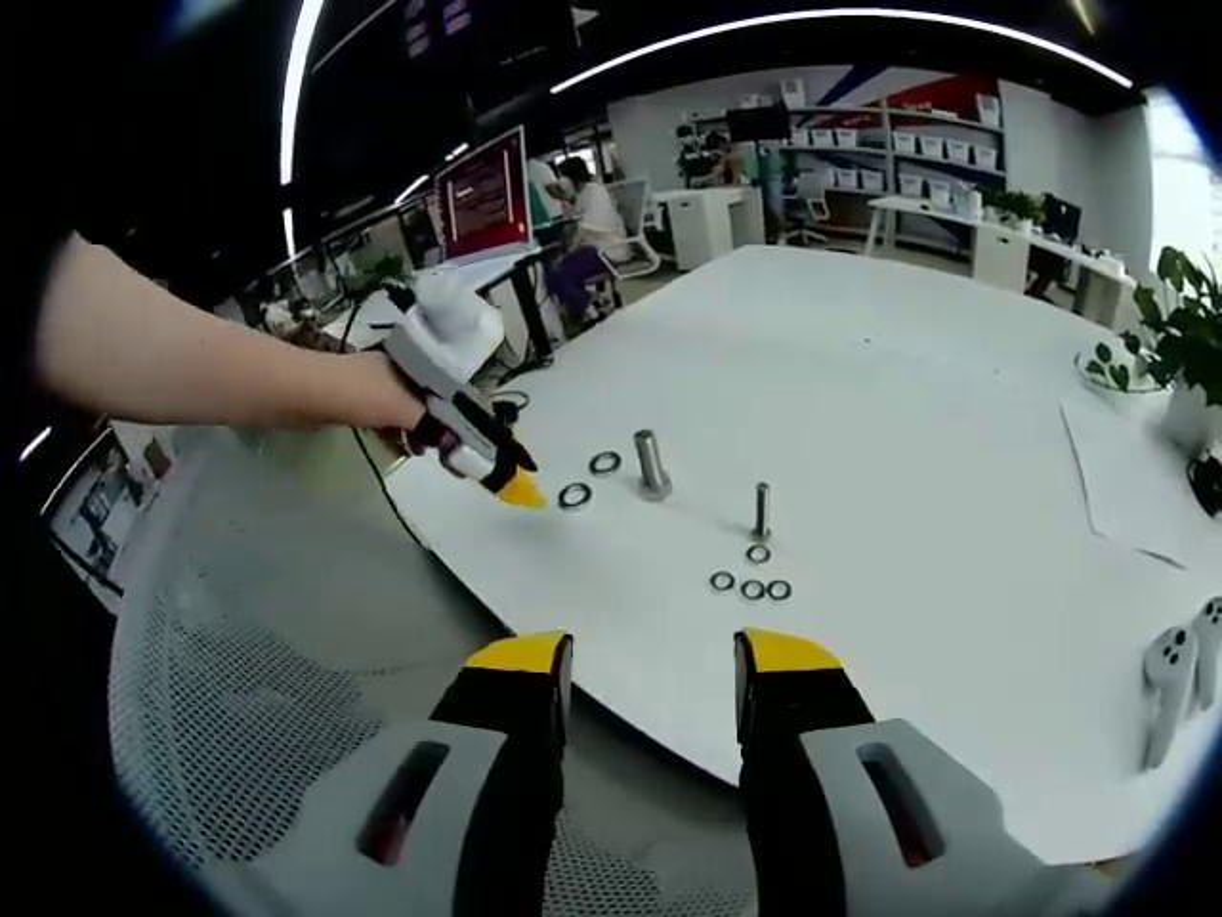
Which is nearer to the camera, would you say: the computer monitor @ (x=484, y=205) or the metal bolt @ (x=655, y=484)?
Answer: the metal bolt
